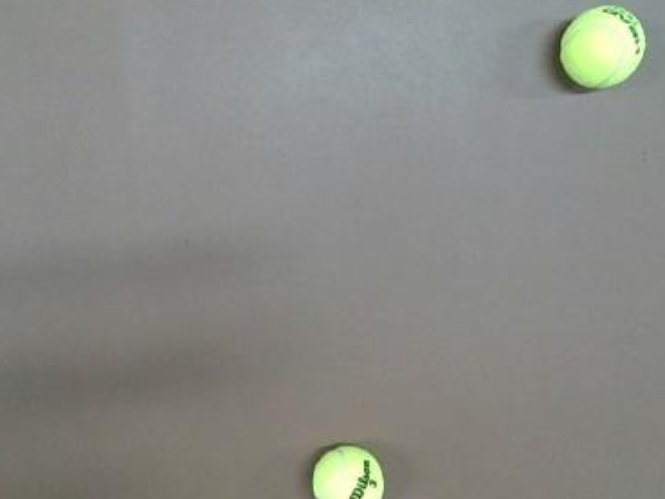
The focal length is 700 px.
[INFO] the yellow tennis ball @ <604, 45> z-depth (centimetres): 56.9
